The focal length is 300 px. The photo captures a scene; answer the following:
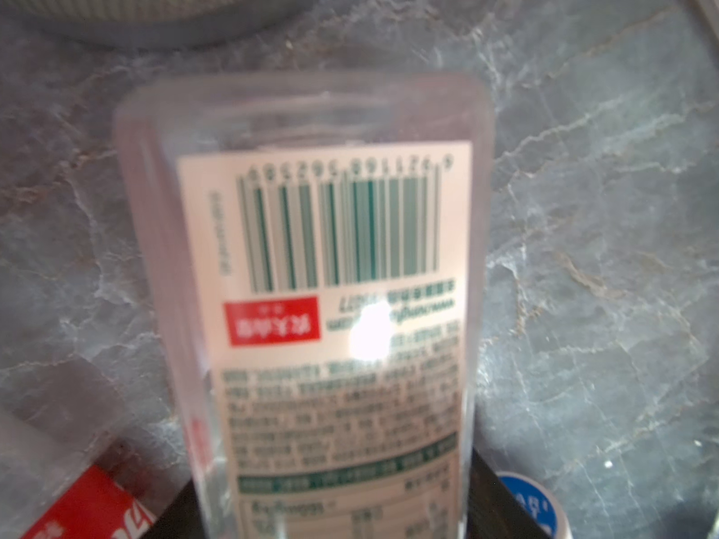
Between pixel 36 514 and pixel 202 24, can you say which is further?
pixel 36 514

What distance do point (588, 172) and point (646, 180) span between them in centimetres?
2.2

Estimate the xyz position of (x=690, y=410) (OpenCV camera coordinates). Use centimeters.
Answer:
(13.7, 5.5, 13.3)

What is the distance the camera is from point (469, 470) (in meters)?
0.072

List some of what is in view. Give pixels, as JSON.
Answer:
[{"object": "flat bottle", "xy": [317, 280]}]

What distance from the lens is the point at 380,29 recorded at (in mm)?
100

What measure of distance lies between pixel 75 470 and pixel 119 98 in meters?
0.137

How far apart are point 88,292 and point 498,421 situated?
0.166 meters

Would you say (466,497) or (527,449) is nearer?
(466,497)

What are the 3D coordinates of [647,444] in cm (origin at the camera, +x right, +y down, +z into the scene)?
(12.1, 6.9, 13.5)

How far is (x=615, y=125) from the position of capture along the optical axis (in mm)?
111

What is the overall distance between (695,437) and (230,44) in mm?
232

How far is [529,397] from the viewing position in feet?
0.416

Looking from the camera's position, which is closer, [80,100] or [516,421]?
[80,100]

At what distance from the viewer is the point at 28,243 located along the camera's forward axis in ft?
0.335

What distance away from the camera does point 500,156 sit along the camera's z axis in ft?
0.361

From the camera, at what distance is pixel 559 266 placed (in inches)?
4.66

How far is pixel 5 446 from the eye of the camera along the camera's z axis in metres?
0.114
